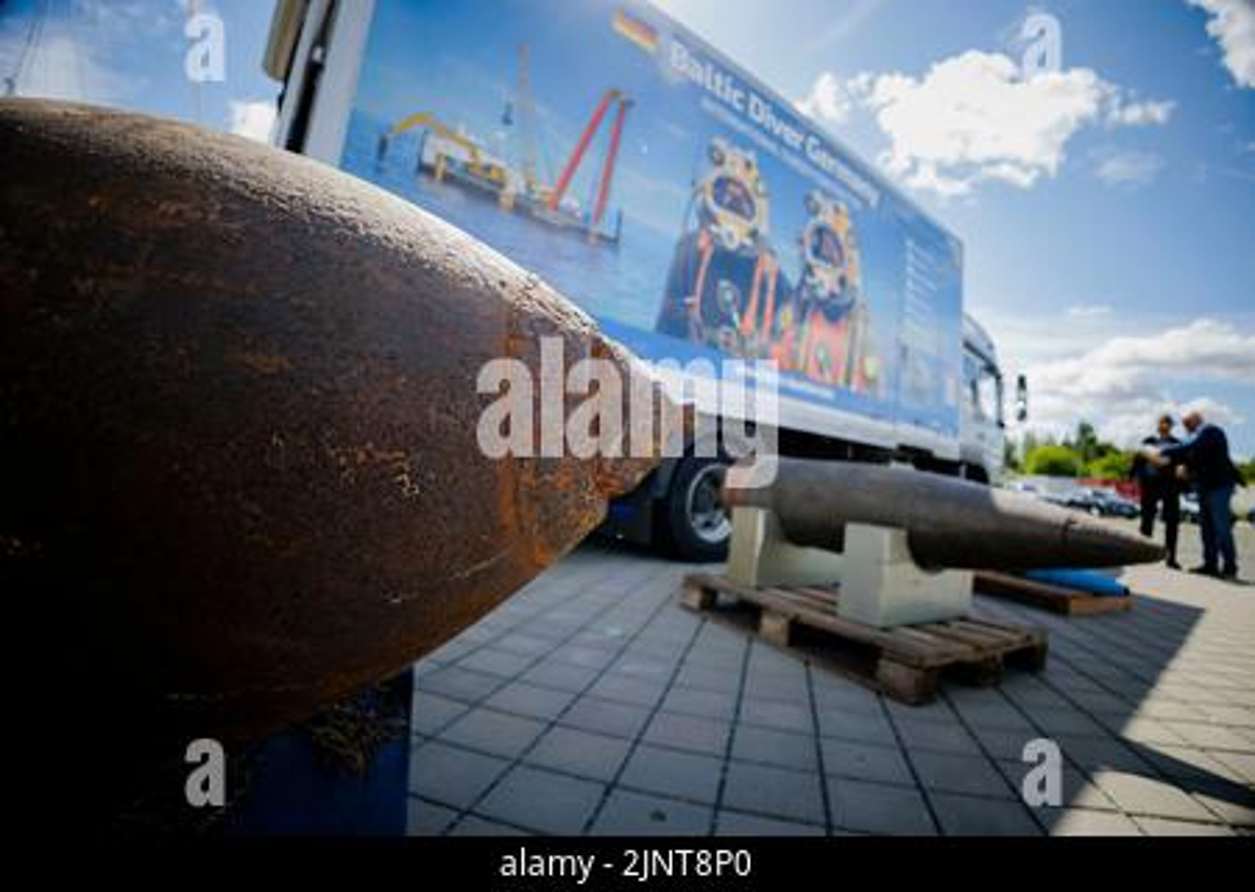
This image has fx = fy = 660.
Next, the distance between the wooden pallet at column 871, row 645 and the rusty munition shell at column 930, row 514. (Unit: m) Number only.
0.457
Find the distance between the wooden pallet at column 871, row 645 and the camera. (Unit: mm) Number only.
2106
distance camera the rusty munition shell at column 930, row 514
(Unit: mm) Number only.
2034
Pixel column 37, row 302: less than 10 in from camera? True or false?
false
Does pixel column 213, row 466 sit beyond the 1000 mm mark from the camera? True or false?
false
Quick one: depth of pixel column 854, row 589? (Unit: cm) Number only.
219.2
